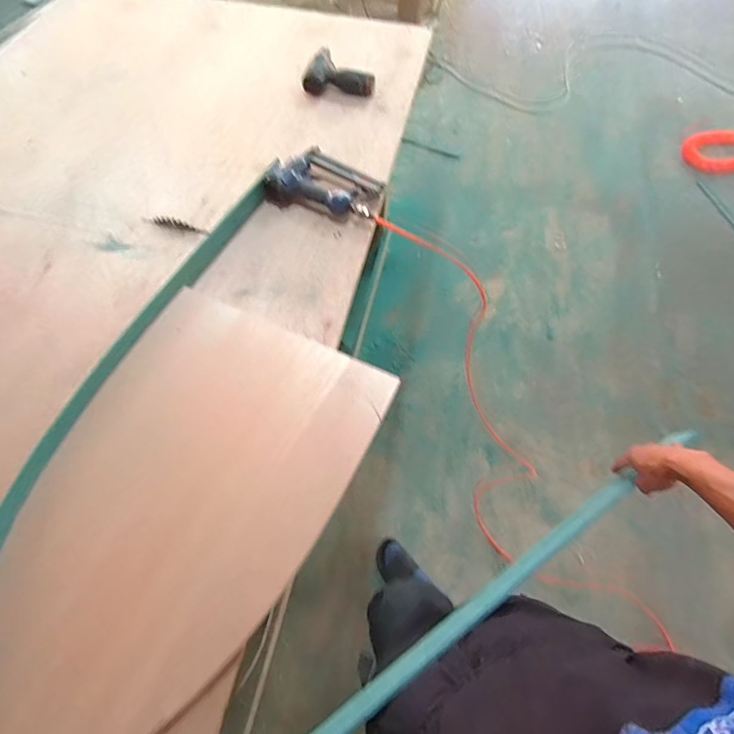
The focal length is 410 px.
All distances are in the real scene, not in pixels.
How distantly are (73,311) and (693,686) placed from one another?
1010 millimetres

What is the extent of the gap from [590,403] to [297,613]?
126.8 centimetres

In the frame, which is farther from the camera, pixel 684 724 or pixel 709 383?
pixel 709 383

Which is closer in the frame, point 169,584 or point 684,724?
point 684,724

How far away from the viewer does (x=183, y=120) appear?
1036 mm

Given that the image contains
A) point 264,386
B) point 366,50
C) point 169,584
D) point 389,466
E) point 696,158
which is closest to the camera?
point 169,584

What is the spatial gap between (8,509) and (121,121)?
36.32 inches

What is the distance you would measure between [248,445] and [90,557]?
0.866 ft

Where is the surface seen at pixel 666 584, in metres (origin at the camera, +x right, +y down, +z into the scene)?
(0.919, 0.667, 1.268)

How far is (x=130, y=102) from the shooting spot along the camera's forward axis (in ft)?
3.431

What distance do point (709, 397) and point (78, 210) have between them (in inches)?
83.30

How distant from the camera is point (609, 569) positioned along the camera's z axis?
1.320m

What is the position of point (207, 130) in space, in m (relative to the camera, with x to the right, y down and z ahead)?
(-0.398, -0.590, 1.033)

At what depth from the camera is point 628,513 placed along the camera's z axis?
53.53 inches

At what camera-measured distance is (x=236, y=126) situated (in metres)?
1.043

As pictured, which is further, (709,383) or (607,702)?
(709,383)

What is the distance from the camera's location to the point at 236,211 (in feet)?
3.016

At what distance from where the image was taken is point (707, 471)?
52.8 cm

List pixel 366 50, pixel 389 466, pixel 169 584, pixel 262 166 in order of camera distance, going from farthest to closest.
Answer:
pixel 389 466 > pixel 366 50 > pixel 262 166 > pixel 169 584

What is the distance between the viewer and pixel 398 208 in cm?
189.2

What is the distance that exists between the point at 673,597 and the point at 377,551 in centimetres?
90.2

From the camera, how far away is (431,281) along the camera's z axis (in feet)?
5.762

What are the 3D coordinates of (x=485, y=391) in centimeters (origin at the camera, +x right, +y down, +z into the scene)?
(45.0, 9.4, 156.5)
